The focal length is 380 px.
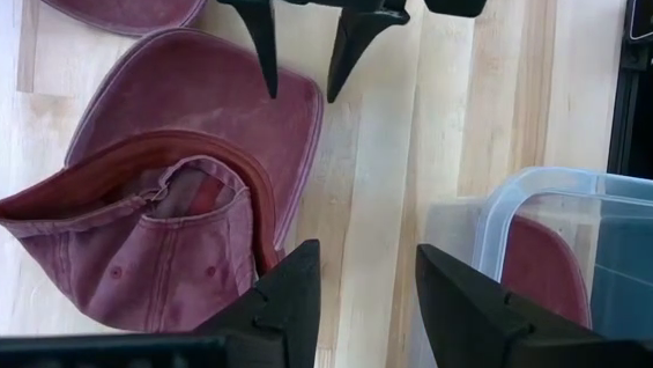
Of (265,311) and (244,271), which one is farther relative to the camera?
(244,271)

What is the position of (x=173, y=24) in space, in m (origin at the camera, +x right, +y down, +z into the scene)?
(-0.114, -0.119, 0.286)

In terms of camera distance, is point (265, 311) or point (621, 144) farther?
point (621, 144)

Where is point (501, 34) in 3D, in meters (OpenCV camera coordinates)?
(0.156, -0.134, 0.329)

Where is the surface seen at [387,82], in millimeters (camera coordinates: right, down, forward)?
(52, -86, 318)

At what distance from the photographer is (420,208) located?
1.053 ft

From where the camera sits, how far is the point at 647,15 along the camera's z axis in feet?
1.019

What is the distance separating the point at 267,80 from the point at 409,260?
18.9 cm

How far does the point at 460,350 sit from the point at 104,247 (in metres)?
0.259

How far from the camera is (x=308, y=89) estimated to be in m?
0.277

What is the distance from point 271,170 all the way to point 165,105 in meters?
0.087

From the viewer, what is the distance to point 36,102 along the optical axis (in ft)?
0.942

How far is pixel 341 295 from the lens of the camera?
0.313 metres

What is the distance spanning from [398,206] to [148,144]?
20.0cm

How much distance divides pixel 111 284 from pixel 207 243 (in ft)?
0.222

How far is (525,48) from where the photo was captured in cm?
33.2

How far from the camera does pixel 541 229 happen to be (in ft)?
1.040

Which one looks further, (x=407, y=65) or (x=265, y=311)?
(x=407, y=65)

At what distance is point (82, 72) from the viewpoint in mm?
291

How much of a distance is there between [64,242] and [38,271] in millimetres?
63

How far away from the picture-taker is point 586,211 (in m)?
0.338
